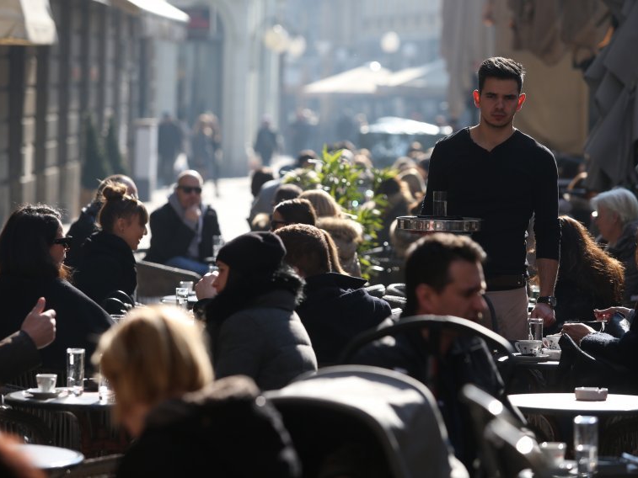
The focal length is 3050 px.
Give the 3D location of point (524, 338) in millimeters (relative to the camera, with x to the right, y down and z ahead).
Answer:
(954, 463, 14148)

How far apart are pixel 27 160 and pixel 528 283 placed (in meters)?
25.2

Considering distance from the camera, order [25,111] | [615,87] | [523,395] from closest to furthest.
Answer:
[523,395]
[615,87]
[25,111]

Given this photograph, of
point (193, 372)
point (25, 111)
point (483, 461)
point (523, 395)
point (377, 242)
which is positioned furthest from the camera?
point (25, 111)

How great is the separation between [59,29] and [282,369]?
35.4 metres

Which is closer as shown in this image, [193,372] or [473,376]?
[193,372]

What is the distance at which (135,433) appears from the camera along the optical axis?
22.4ft

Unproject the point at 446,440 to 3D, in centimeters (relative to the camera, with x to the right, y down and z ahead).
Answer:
(32, 50, 756)

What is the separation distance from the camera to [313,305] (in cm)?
1334

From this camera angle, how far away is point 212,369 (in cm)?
1059

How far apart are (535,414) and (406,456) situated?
401 centimetres

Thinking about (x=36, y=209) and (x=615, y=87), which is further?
(x=615, y=87)

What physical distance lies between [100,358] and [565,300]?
9.51 meters

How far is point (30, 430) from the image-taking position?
39.4 ft

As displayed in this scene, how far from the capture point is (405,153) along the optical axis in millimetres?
67062

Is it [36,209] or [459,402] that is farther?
[36,209]

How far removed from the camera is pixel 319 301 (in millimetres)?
13359

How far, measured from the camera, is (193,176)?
25.4 m

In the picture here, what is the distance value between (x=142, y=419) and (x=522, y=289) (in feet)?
24.1

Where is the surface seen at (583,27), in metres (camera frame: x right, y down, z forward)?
(2.09, -1.67, 24.08)

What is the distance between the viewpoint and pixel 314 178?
24.6 m

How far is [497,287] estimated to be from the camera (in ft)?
45.0

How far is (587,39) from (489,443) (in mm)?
16759
